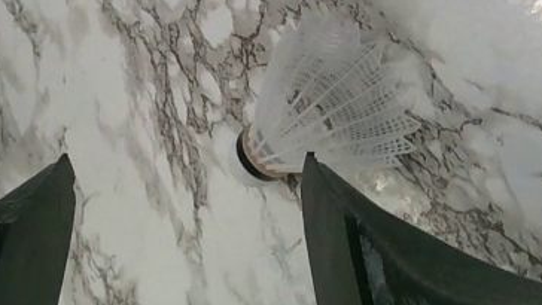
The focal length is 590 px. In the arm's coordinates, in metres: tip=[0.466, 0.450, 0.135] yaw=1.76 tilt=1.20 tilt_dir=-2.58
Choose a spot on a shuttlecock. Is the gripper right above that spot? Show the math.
Shuttlecock: at (329, 100)
Spot straight below the gripper: (388, 180)
Error right in the picture ≈ -0.023 m
Error up in the picture ≈ 0.034 m
Picture right, in the arm's axes = (cos(yaw), sin(yaw)) = (cos(1.76), sin(1.76)) = (-0.188, 0.982)
Picture up, in the arm's axes = (-sin(yaw), cos(yaw)) = (-0.982, -0.188)
Move = error right × picture right + error up × picture up = -0.023 × (-0.188, 0.982) + 0.034 × (-0.982, -0.188) = (-0.029, -0.029) m
Goal = tip + move = (0.466, 0.450) + (-0.029, -0.029) = (0.437, 0.421) m
Length of the move = √((-0.029)² + (-0.029)²) = 0.041 m
Lined up (within 0.02 m)? 0.041 ≥ 0.02, so no
